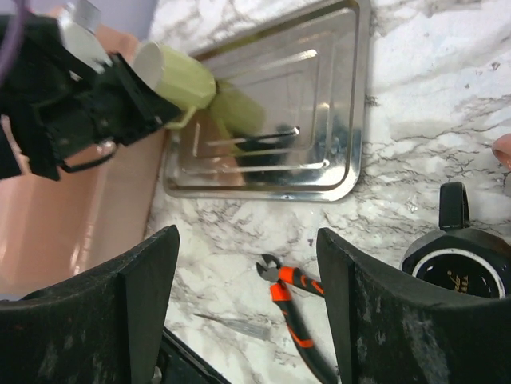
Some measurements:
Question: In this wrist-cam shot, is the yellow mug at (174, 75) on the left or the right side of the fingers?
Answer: left

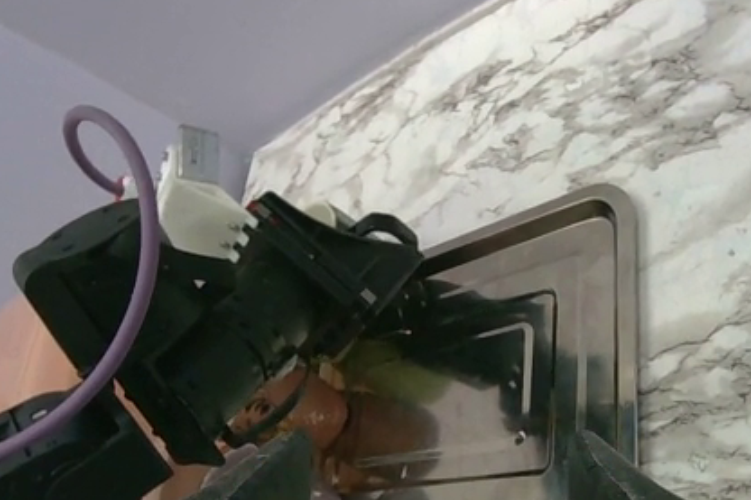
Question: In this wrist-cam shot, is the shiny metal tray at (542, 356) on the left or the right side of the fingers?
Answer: right

